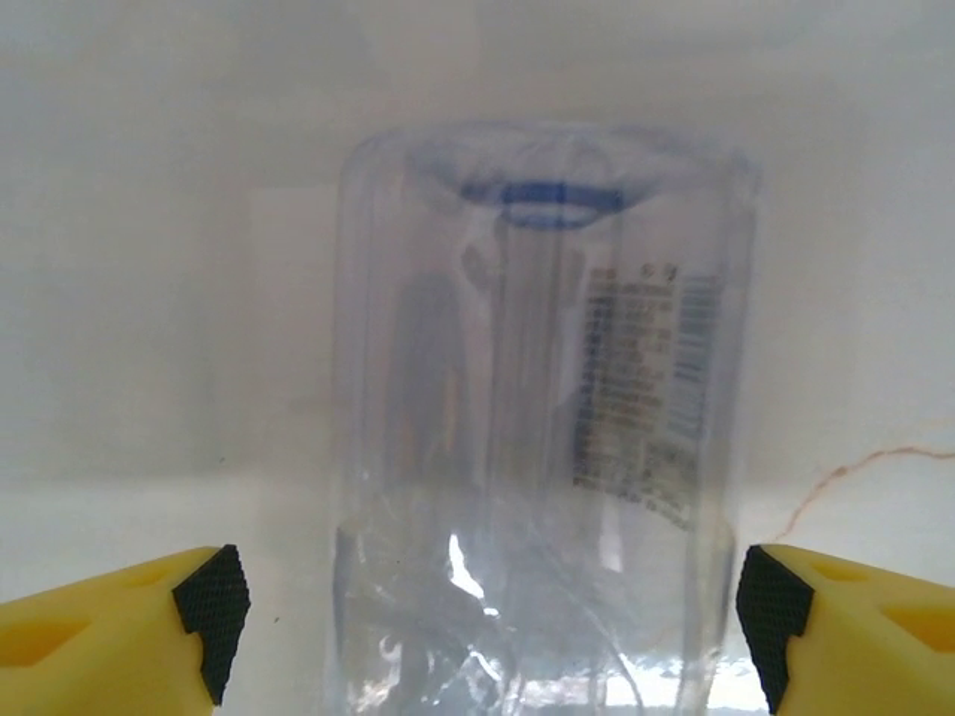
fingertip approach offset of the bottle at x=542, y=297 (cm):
3
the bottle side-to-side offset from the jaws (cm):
right 1
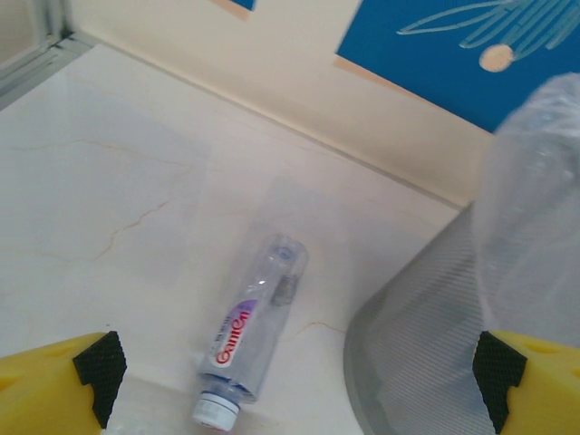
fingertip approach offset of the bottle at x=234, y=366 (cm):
13
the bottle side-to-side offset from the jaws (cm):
left 5
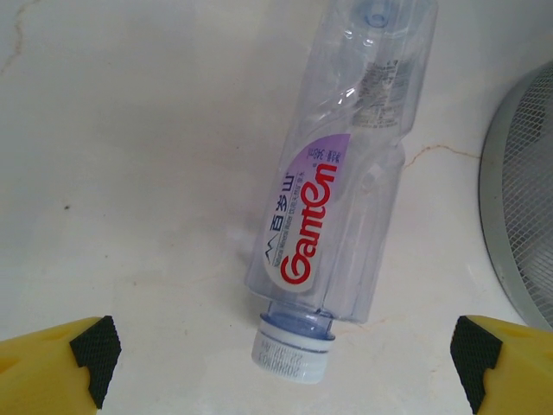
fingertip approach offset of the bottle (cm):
4
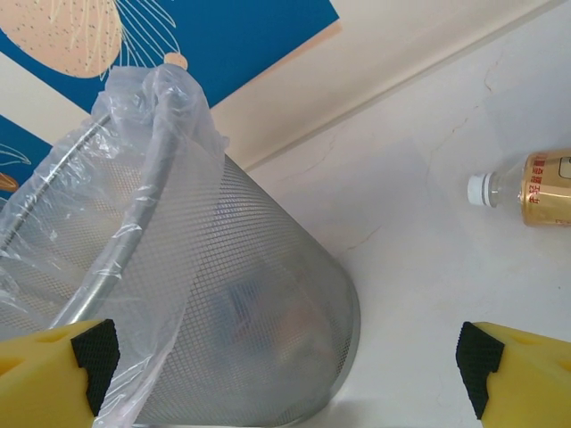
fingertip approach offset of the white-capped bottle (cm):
18
